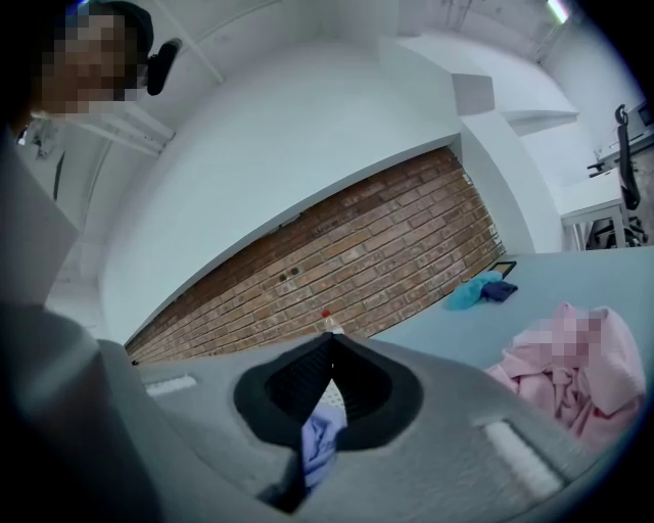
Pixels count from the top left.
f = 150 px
Report the depth value at the spot at pixel (429, 323). I need it in cm. Just the number.
Answer:
52.1
Taking 30 centimetres as the threshold, is the spot at pixel (316, 263) beyond it from the camera?
Answer:
Yes
what is distance of the spot at pixel (418, 165) to the camera
I need it in cm. Just the number.
Answer:
66.2
how far away is the spot at pixel (260, 145) from the camera in this shot
I need it in cm. Just the number.
Answer:
63.0
I need the depth offset of the spot at pixel (393, 269) relative to the spot at pixel (446, 349), please. I need it in cm. Just the number.
Answer:
31.8
What's the length of the vector from the spot at pixel (393, 269) to the spot at pixel (418, 165), in cm? Just the number.
Answer:
54.8
